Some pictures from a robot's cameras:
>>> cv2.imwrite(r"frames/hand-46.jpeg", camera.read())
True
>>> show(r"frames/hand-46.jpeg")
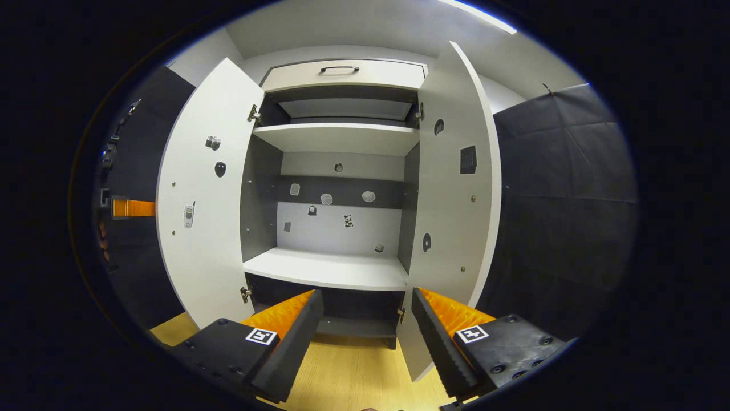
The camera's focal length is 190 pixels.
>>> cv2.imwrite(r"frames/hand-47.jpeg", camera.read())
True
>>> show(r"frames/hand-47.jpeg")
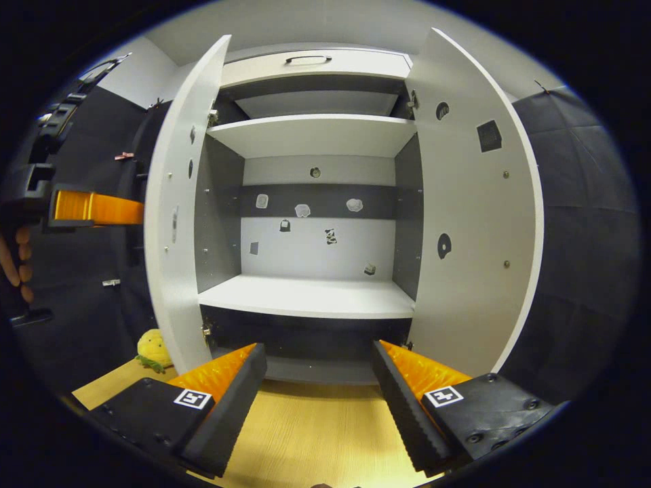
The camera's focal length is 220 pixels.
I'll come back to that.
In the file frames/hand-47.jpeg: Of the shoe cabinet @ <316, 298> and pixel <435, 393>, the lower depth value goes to pixel <435, 393>.
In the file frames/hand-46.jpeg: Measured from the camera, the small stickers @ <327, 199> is 702mm away.
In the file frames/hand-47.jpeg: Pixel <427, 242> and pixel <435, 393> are 331mm apart.
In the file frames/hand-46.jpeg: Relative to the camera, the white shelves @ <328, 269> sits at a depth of 533mm.
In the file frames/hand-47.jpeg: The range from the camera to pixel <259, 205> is 683mm.
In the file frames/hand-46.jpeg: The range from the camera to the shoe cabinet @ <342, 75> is 411mm.
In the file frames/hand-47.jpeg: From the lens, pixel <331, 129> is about 470mm away.
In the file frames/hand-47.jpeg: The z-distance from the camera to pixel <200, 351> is 399mm.
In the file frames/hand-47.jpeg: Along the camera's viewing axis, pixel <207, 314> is 463mm out.
